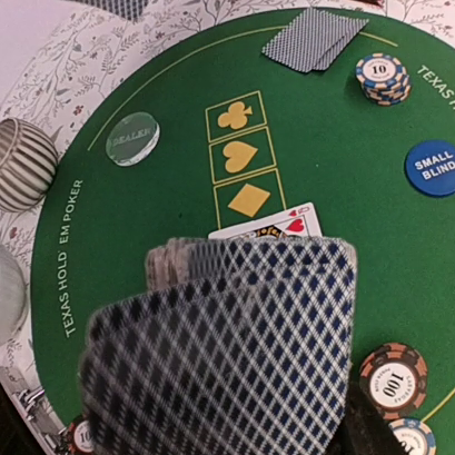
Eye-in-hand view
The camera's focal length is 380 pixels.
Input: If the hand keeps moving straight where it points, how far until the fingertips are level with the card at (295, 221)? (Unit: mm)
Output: Something like 184 mm.
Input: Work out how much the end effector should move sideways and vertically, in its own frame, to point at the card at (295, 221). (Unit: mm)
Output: You'd move 22 mm to the right and 41 mm down.
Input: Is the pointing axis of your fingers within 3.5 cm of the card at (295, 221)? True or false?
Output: false
